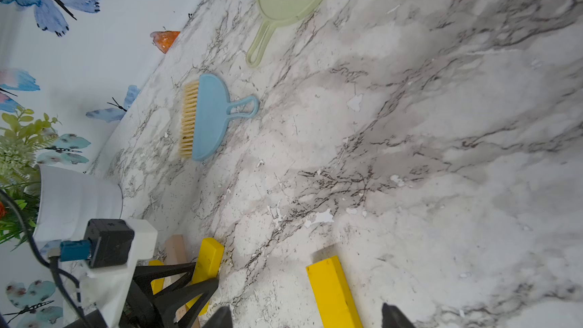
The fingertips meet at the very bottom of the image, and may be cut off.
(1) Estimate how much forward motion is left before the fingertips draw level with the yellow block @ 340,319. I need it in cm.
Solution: about 6.6 centimeters
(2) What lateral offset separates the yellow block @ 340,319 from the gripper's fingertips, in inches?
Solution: 1.3 inches right
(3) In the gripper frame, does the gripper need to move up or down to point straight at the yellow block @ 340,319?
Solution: down
